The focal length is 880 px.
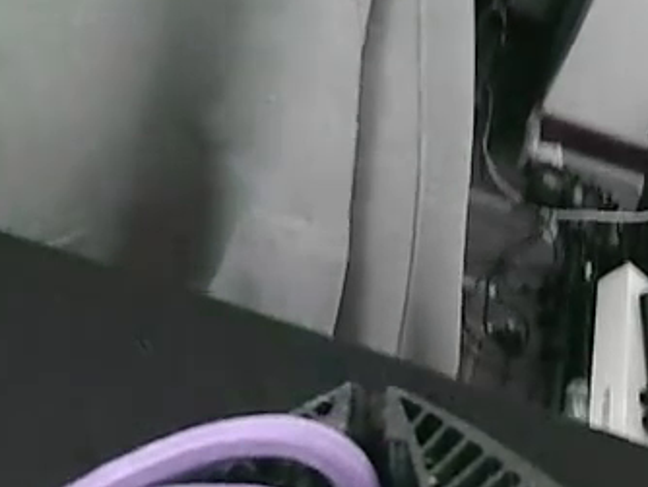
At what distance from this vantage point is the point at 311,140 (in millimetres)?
585

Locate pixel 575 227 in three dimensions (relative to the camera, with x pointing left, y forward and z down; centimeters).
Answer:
(-44.9, 153.0, -2.8)

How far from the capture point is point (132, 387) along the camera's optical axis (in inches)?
15.86

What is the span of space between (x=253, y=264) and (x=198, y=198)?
0.070 meters

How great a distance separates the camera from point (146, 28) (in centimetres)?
57.7

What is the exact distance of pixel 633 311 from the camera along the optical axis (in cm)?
128.9

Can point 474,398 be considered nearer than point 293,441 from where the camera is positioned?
No

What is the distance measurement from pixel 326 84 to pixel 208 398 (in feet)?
0.777

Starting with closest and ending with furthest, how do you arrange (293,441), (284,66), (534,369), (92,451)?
(293,441) → (92,451) → (284,66) → (534,369)

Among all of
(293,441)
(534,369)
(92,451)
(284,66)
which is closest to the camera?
(293,441)

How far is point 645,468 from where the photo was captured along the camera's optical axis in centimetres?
42.6

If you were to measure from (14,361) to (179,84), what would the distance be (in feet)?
0.878

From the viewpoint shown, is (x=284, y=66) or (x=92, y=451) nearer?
(x=92, y=451)

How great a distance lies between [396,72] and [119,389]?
0.900 feet

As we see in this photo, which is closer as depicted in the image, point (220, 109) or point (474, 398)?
point (474, 398)

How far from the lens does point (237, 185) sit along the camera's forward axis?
0.659m

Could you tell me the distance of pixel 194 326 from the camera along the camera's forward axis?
1.392ft

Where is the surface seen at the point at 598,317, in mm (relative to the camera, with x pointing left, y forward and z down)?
(-429, 1333, 116)

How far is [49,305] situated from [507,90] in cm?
151.3

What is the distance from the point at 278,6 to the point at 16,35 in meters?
0.165

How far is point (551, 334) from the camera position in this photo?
4.542 feet

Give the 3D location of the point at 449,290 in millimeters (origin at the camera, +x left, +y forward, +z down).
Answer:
(-101, 702, 38)

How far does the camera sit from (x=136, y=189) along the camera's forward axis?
67.3 cm
